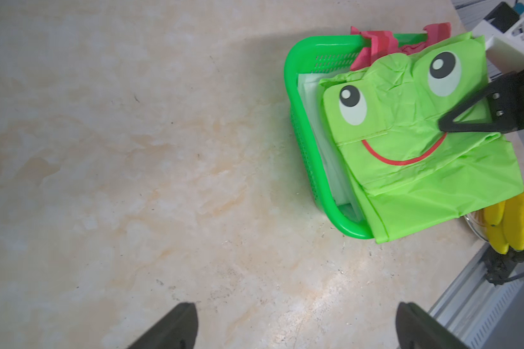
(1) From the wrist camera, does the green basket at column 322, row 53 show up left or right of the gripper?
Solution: Right, I think.
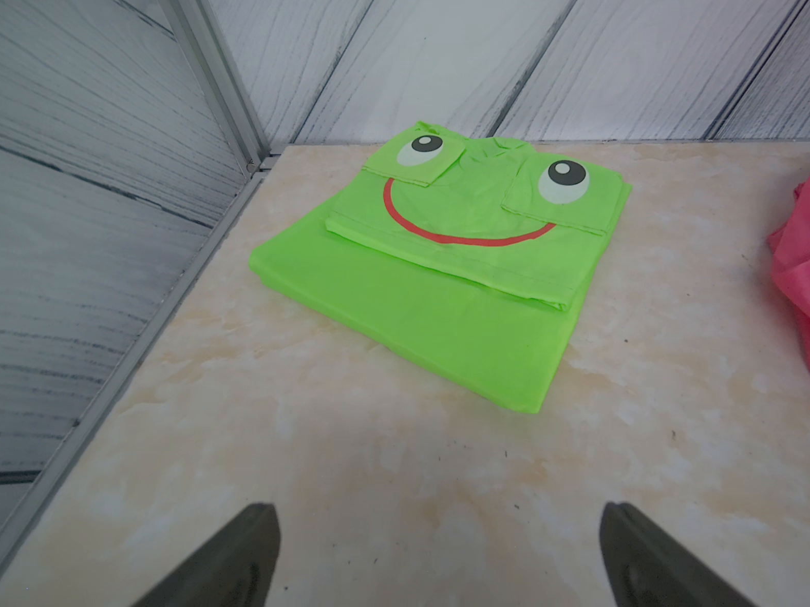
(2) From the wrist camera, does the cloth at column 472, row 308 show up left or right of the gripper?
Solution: Right, I think.
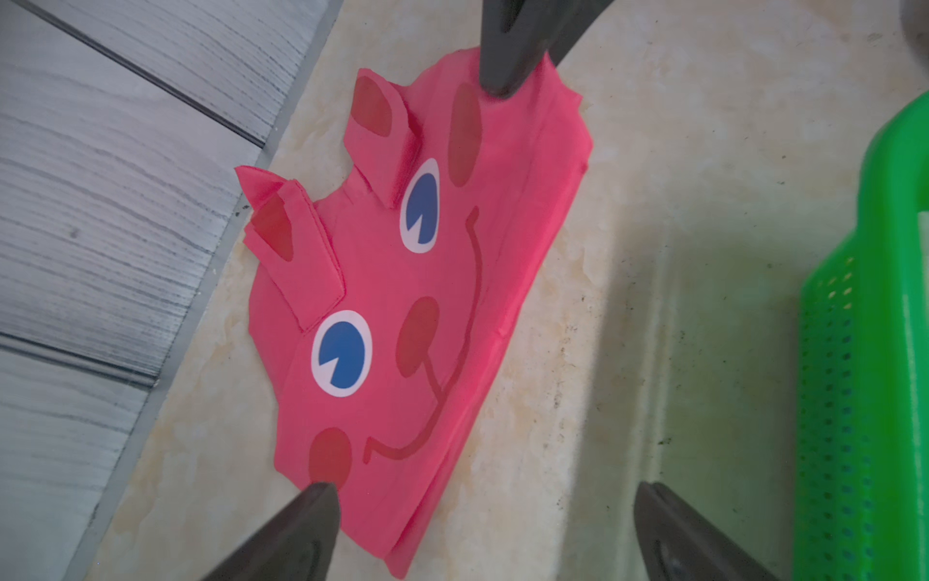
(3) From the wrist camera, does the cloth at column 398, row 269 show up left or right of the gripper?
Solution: Left, I think.
